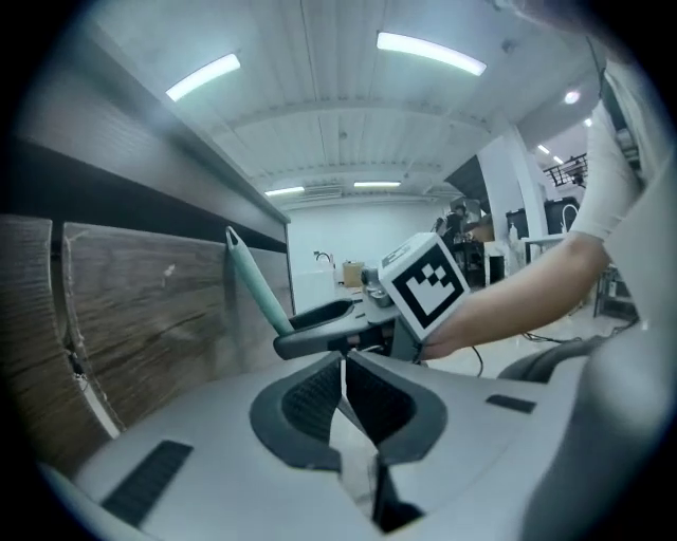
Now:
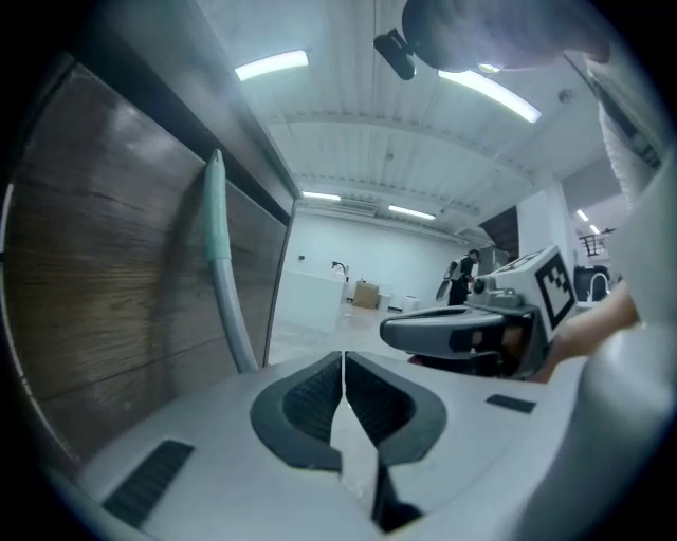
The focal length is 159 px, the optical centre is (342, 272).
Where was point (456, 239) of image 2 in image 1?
[425, 198]
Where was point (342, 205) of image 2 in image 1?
[307, 194]
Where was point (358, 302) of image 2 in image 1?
[349, 283]
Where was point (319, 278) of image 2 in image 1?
[310, 273]
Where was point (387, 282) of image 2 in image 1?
[370, 256]
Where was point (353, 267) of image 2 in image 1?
[336, 254]
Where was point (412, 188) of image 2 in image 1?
[371, 161]
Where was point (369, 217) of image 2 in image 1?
[336, 198]
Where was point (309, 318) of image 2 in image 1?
hidden
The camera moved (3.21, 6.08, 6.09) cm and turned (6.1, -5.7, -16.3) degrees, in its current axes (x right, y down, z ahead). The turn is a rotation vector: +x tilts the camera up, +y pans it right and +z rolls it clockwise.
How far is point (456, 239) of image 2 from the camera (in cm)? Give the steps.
Same point in image 1: (425, 198)
Lens distortion: too large to triangulate
Depth ≈ 430.7 cm
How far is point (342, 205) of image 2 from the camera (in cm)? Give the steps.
Same point in image 1: (307, 194)
Lens distortion: small
With the camera's turn undone = (307, 194) rotated by (-6.1, 5.7, 16.3) degrees = (344, 210)
Parallax in y = 210 − 205 = 5 px, too small to triangulate
Depth ≈ 457.7 cm
